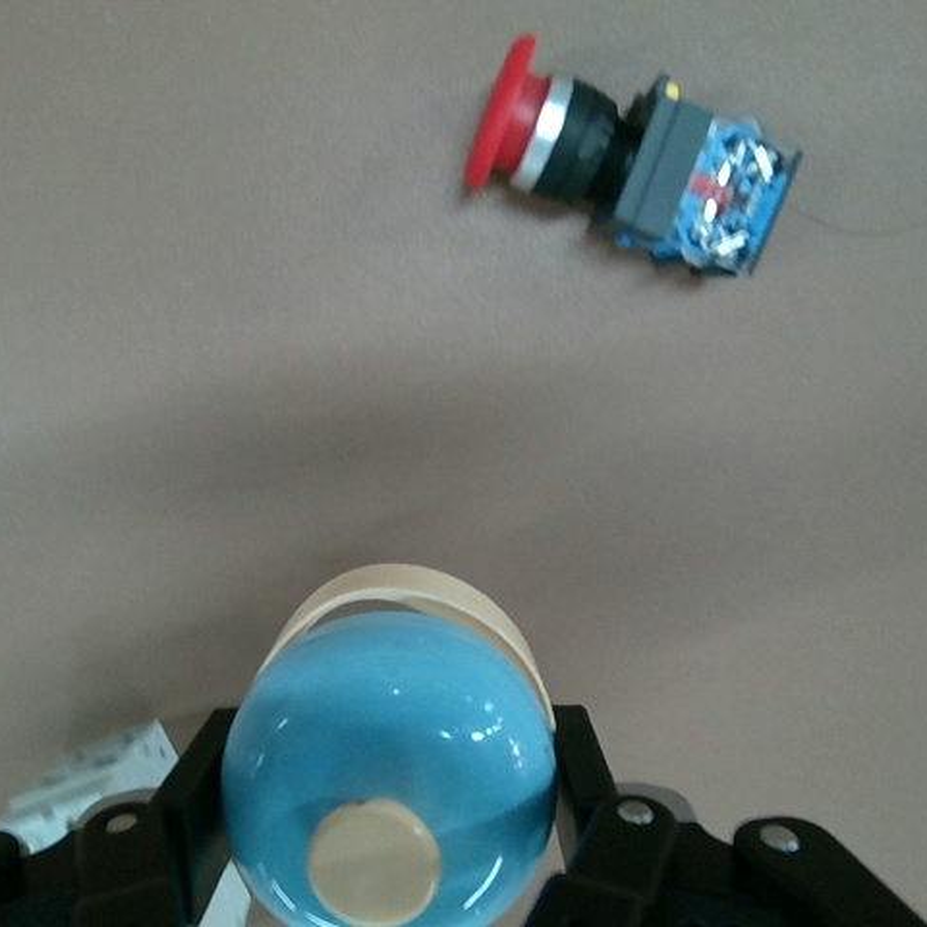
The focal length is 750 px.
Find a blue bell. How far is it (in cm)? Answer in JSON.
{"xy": [391, 783], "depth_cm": 11.3}
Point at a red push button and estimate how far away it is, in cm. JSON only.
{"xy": [636, 155], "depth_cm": 18.4}
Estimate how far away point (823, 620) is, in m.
0.238
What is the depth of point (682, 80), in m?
0.206
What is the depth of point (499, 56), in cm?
20.5
